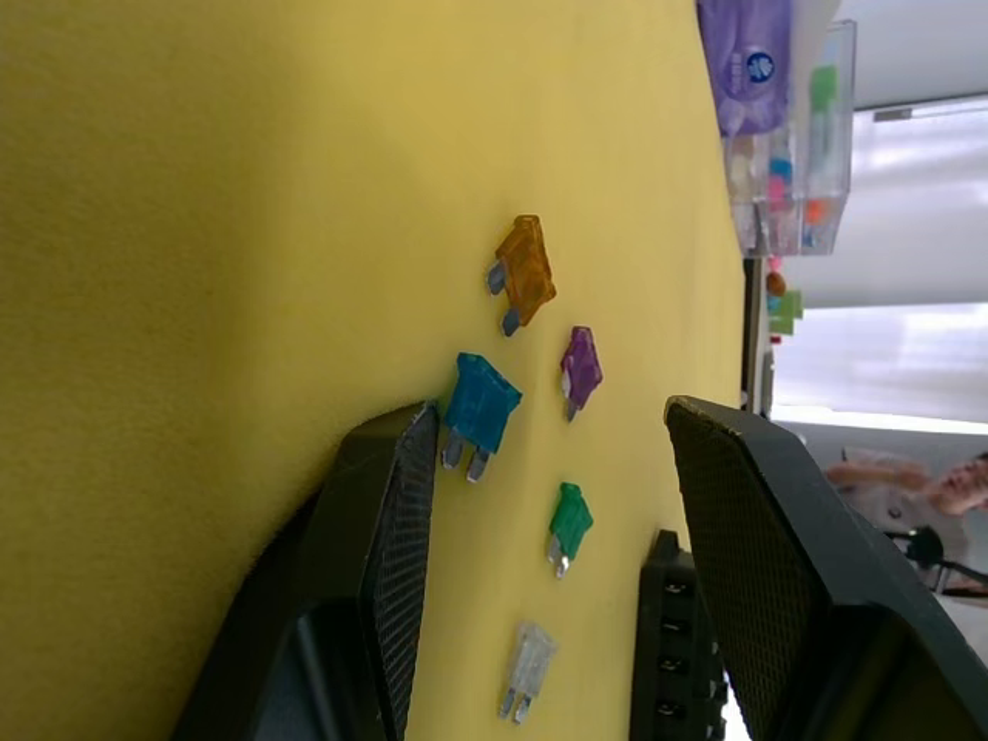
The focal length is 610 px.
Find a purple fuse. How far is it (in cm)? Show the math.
Position in the image: (581, 366)
Edge pixels: (579, 327), (584, 404)
Size in pixels = sqrt((584 - 579)^2 + (404 - 327)^2) = 77 px
Actual size ≈ 2.0 cm
Depth = focal length * actual size / size in pixels = 610 * 2.0 / 77 = 15.8 cm
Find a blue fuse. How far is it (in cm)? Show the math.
Position in the image: (482, 405)
Edge pixels: (467, 480), (491, 366)
Size in pixels = sqrt((491 - 467)^2 + (480 - 366)^2) = 116 px
Actual size ≈ 2.0 cm
Depth = focal length * actual size / size in pixels = 610 * 2.0 / 116 = 10.5 cm
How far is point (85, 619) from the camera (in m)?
0.049
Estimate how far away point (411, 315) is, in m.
0.090
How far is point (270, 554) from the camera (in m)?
0.063
